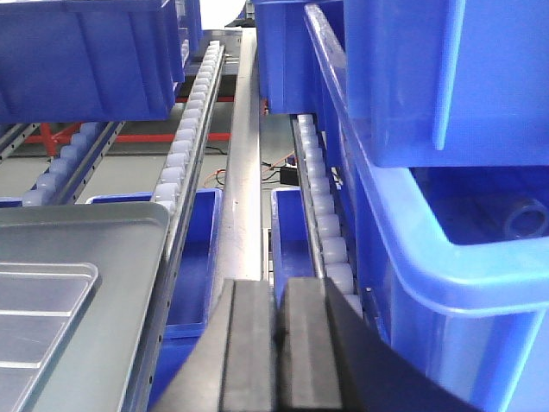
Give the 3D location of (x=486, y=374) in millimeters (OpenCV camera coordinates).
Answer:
(96, 76, 197)

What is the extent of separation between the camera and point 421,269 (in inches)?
6.17

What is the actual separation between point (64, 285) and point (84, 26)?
1.140ft

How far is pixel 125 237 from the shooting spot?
1.476 feet

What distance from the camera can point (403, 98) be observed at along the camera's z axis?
194 mm

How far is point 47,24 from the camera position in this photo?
537 millimetres

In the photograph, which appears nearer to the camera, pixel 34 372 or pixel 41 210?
pixel 34 372

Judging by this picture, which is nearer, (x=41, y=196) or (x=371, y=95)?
(x=371, y=95)

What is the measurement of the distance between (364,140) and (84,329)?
0.272m

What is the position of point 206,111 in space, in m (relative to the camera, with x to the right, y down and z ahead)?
(-0.116, -0.161, 0.722)

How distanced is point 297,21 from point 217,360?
0.553 metres

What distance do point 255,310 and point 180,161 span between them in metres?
0.498

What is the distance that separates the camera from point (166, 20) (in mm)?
641

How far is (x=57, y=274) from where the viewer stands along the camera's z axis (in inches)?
15.94

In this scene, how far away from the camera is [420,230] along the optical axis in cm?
17.0

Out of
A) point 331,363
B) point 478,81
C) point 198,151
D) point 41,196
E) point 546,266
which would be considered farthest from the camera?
point 198,151

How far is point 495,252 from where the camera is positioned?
15.6cm

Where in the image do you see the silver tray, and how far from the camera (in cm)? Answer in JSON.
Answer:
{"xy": [32, 317], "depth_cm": 36.1}
